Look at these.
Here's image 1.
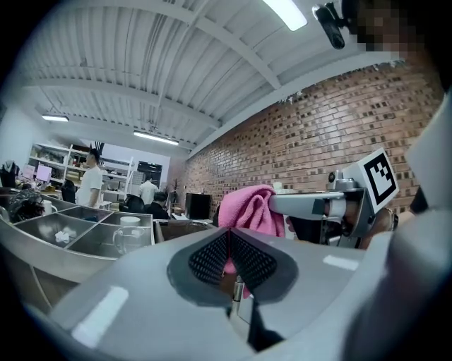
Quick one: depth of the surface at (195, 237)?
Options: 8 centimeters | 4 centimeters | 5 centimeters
8 centimeters
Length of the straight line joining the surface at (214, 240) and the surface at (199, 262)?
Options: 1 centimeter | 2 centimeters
2 centimeters
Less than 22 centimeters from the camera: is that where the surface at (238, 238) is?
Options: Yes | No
Yes
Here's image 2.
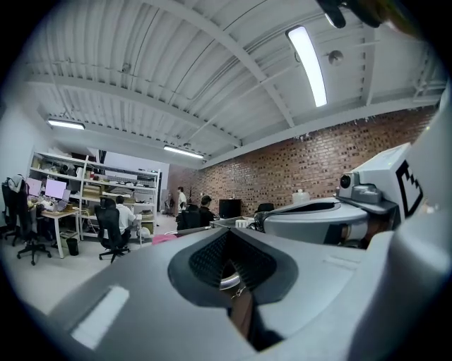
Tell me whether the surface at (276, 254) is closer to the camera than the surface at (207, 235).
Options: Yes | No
Yes
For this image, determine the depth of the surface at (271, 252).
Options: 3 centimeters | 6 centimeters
6 centimeters
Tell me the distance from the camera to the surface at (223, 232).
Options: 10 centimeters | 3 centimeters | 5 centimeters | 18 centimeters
10 centimeters
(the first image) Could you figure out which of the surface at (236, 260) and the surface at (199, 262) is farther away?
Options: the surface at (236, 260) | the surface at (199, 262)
the surface at (236, 260)
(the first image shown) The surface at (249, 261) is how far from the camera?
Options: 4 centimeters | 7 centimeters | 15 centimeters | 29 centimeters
7 centimeters
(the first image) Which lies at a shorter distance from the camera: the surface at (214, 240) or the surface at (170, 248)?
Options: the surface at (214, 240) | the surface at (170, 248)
the surface at (170, 248)
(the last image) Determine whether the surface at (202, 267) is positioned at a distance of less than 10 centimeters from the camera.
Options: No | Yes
Yes
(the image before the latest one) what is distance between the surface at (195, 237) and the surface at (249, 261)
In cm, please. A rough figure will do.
5 centimeters
